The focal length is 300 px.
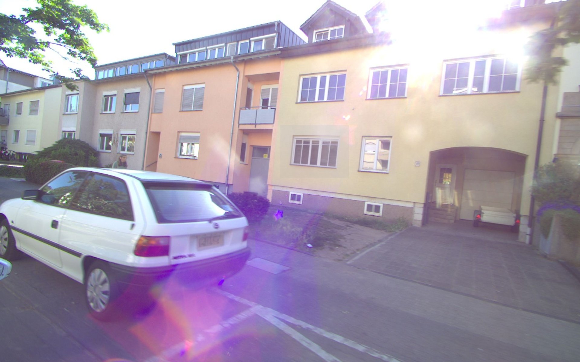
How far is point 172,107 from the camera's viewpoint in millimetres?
20229

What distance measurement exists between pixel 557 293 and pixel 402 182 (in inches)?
285

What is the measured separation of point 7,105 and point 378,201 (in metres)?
46.6

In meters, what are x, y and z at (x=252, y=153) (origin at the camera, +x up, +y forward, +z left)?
(2.10, 18.34, 2.38)

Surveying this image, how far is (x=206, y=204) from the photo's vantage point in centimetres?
338

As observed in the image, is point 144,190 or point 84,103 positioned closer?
point 144,190

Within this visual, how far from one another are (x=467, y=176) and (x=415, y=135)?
6.23 meters

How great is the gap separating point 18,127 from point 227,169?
33394 millimetres

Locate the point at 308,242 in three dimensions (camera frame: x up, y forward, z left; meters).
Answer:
(-1.22, 7.05, -0.41)

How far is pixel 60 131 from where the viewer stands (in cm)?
3218

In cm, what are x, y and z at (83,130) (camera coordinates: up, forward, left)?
(477, 2515, 1749)

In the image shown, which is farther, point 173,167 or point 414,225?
point 173,167

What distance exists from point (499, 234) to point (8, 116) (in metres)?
50.0

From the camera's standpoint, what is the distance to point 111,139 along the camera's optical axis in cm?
2397

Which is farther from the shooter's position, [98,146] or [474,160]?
[98,146]

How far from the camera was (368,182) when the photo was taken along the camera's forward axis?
1308 centimetres

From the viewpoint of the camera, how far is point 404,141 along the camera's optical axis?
1235 cm

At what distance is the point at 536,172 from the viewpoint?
9.93 meters

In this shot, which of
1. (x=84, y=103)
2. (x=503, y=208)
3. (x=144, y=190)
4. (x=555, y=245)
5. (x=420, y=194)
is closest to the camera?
(x=144, y=190)

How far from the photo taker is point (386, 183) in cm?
1266

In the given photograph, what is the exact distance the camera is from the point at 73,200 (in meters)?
3.28

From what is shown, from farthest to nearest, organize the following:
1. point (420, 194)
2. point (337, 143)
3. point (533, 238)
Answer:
point (337, 143) → point (420, 194) → point (533, 238)

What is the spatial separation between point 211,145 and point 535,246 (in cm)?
1595
